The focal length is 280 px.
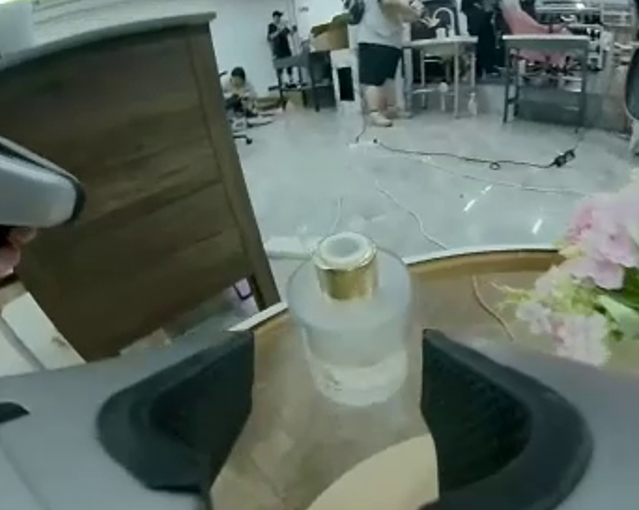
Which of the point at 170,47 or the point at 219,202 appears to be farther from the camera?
the point at 219,202

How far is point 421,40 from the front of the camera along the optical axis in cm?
217.3

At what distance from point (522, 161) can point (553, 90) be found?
1282 mm

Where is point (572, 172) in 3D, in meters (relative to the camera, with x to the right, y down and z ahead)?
(1.367, -0.373, 1.128)

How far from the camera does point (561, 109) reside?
1688 millimetres

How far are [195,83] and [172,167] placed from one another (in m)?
0.160

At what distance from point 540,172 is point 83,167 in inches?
70.79

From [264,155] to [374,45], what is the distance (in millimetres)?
1409

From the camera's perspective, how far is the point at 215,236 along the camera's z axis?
59.1 cm

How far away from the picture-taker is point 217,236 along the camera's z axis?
23.37 inches

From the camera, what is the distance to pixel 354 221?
3.786ft

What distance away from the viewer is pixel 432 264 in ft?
0.821

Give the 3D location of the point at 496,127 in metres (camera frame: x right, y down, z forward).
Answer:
(1.462, -0.990, 1.876)

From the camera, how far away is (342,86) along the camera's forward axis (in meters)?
2.945

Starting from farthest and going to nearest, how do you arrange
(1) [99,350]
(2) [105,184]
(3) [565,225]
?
(3) [565,225], (1) [99,350], (2) [105,184]

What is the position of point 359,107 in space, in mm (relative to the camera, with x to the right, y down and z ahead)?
(452, -1670, 2859)

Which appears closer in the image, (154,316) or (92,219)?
(92,219)

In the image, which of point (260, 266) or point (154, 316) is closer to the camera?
point (154, 316)

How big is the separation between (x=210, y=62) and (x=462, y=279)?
0.526 meters

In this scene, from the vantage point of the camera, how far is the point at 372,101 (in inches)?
94.28

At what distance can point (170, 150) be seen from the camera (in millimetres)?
455

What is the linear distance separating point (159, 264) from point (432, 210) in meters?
1.009

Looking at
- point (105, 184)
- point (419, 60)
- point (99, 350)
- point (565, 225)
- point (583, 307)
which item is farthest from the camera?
point (419, 60)
